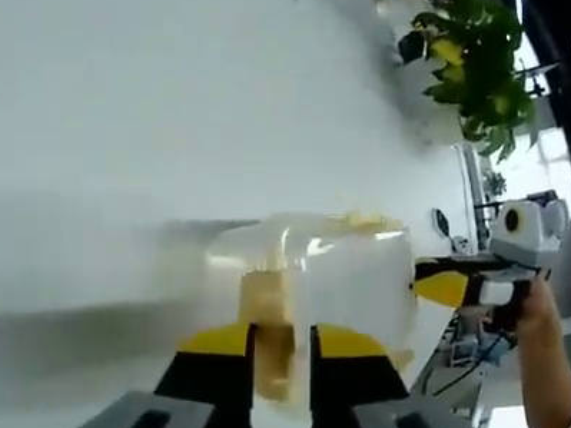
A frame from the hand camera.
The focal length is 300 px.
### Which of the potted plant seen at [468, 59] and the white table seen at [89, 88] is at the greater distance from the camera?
Given the potted plant seen at [468, 59] and the white table seen at [89, 88], the farther one from the lens is the potted plant.

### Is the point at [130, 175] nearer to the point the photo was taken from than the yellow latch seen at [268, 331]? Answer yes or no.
No

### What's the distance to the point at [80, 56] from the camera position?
Looking through the camera, the point at [80, 56] is about 12.7 cm away.

